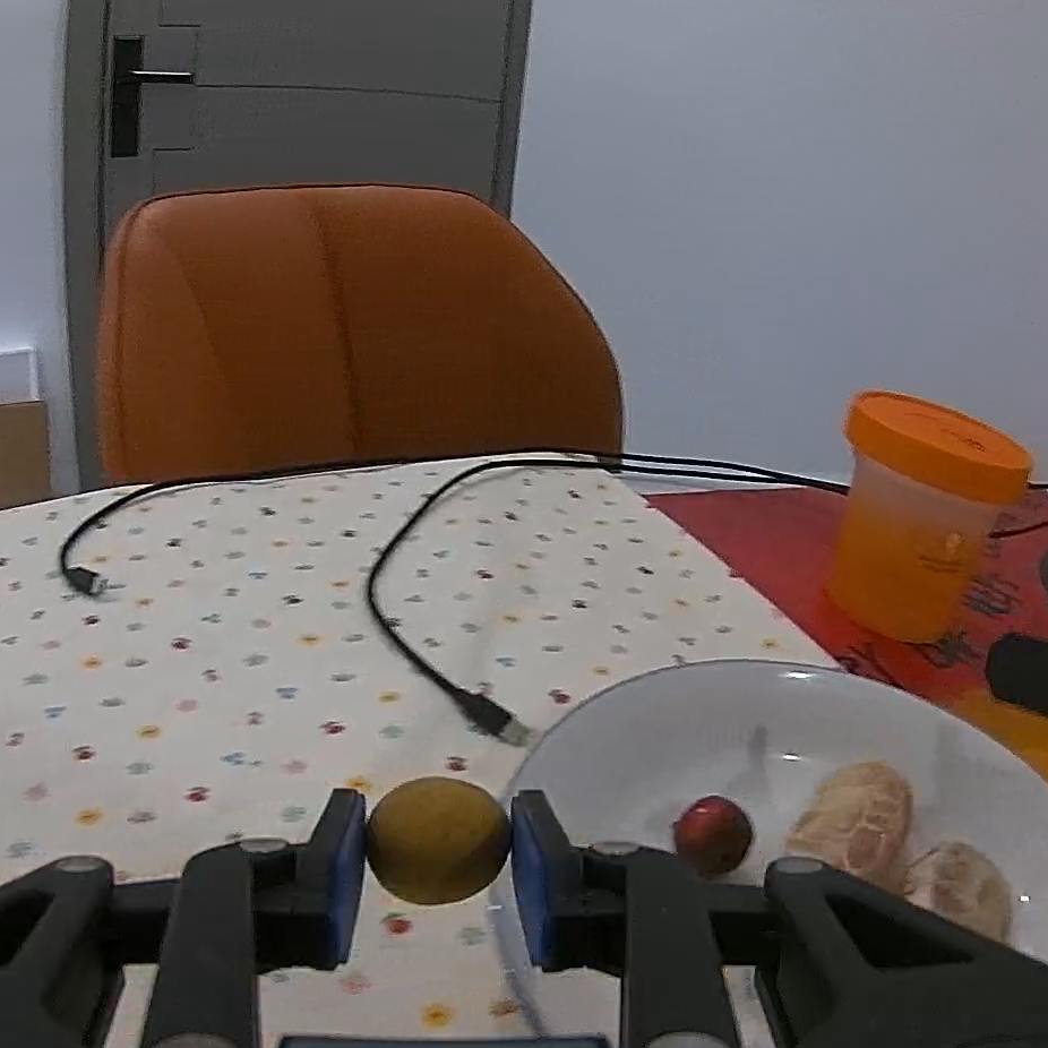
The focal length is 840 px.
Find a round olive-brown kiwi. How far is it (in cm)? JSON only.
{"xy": [436, 840], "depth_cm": 13.3}
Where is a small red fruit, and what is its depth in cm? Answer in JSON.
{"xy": [712, 834], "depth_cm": 23.0}
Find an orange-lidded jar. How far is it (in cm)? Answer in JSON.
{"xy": [920, 524], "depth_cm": 35.2}
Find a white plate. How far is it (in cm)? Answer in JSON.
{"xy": [678, 705], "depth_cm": 27.0}
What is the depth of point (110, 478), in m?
0.47
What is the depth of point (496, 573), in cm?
39.7
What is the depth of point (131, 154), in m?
1.28
